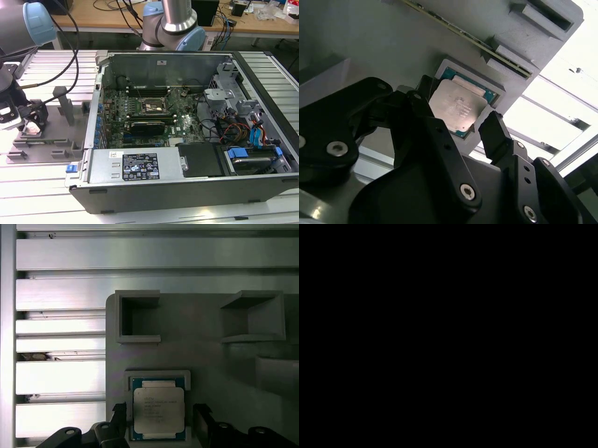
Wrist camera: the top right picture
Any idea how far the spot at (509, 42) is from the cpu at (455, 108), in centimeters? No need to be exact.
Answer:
I'd say 7 cm.
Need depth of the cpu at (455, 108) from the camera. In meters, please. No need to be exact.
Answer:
That's 0.16 m.
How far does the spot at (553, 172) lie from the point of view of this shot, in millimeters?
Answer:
Looks like 102 mm.
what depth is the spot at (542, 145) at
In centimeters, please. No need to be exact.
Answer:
That's 20 cm.
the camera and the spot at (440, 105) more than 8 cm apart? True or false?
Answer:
true
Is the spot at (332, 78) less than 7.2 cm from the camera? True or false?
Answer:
false
